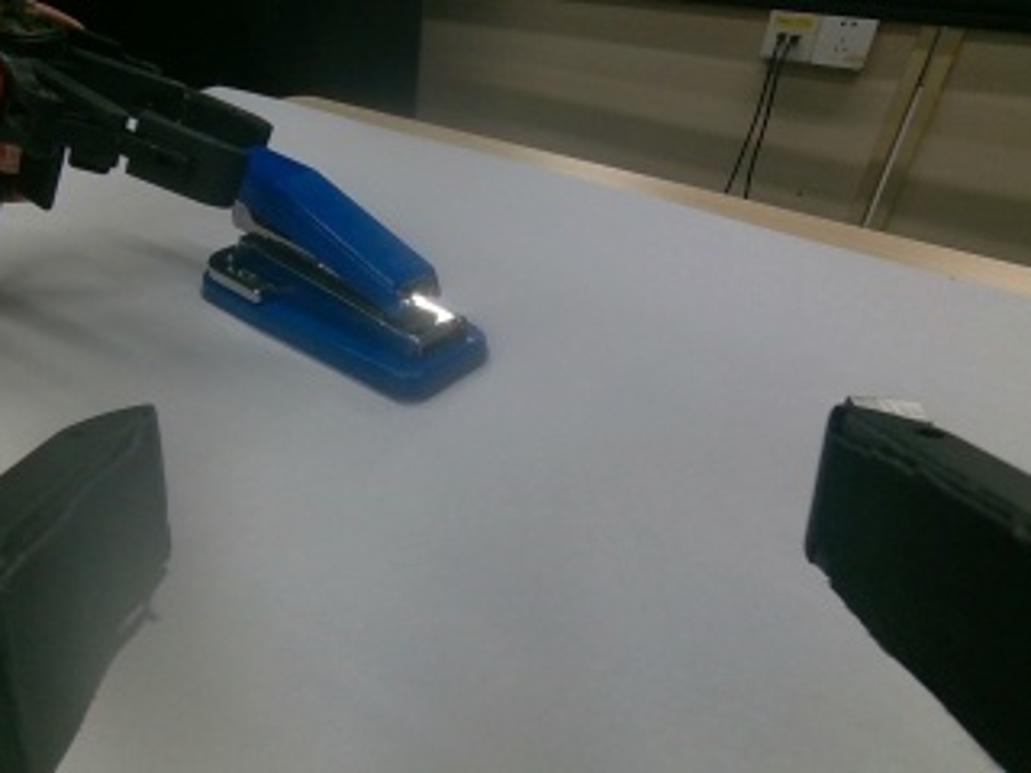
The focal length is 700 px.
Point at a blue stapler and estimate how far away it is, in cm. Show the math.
Location: (320, 278)
Endpoints: (317, 355), (384, 226)
Apparent size = sqrt((384 - 317)^2 + (355 - 226)^2) = 145 px
Actual size: about 5.6 cm
Distance from the camera = focal length * actual size / apparent size = 700 * 5.6 / 145 = 27.0 cm
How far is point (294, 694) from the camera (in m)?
0.160
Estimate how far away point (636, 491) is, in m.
0.217
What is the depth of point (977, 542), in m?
0.065
